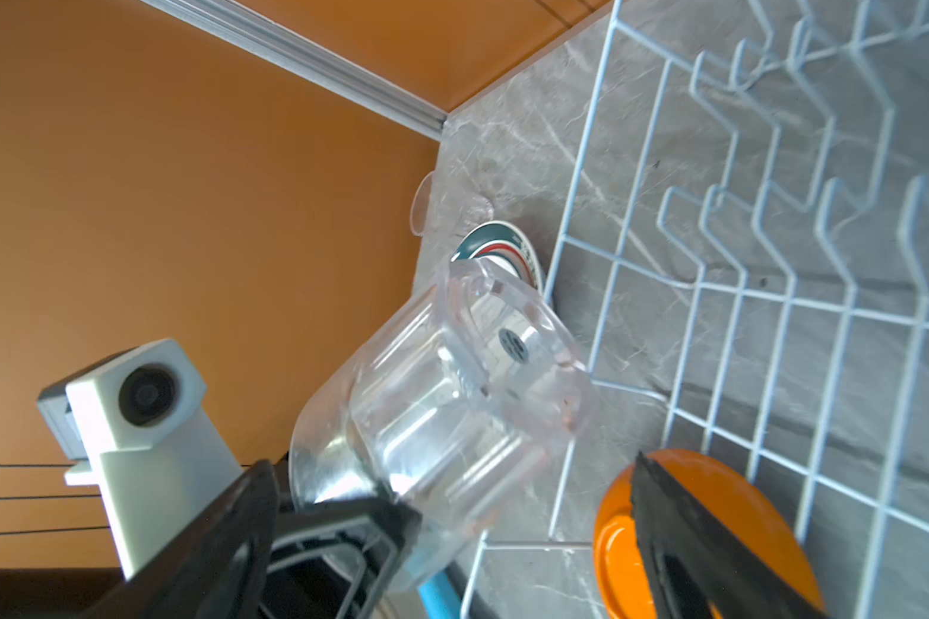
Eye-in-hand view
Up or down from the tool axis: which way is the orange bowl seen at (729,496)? Down
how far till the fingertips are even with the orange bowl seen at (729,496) Approx. 7.1 cm
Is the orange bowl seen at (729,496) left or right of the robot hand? Right
